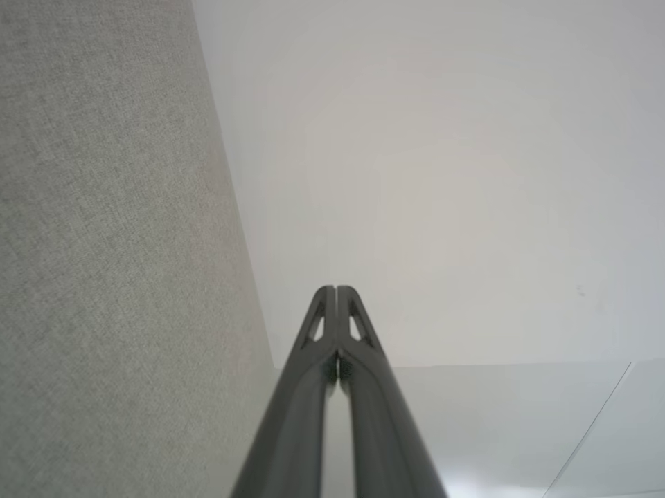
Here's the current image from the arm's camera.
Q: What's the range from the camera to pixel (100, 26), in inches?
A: 7.4 inches, roughly.
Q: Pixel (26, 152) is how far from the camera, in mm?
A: It's 146 millimeters away.
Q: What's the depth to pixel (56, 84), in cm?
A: I'd estimate 16.0 centimeters.
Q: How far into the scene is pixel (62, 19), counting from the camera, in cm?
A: 16.2 centimeters from the camera.
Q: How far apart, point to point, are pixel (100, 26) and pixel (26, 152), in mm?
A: ~95 millimeters
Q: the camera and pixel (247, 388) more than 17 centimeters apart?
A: Yes.
